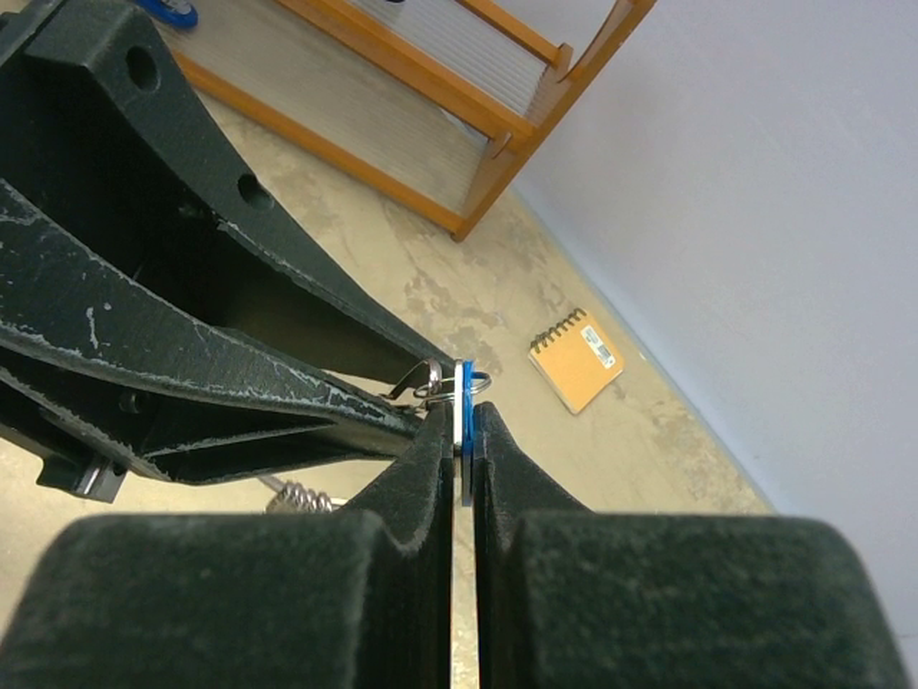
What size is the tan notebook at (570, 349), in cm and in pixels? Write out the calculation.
Real size ≈ 8.4 cm
Edges: (553, 327), (601, 389)
Size in pixels = √((601 - 553)² + (389 - 327)²) = 78 px
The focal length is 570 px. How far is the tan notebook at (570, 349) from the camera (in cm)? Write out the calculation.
Distance from the camera = focal length · real size / size in pixels = 570 · 8.4 / 78 = 61.4 cm
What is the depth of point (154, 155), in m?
0.111
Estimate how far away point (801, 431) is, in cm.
62.3
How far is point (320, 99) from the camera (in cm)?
59.0
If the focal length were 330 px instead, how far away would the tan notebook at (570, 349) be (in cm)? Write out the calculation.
Distance from the camera = focal length · real size / size in pixels = 330 · 8.4 / 78 = 35.5 cm
